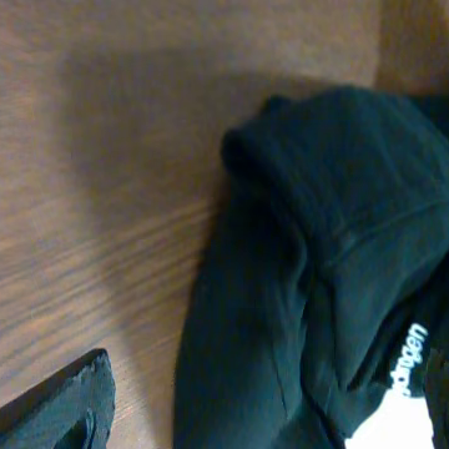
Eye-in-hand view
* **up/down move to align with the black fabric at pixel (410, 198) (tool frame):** 1 cm up
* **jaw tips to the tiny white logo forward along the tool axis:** 7 cm
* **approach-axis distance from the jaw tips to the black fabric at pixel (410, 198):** 8 cm
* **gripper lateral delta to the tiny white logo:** 6 cm right
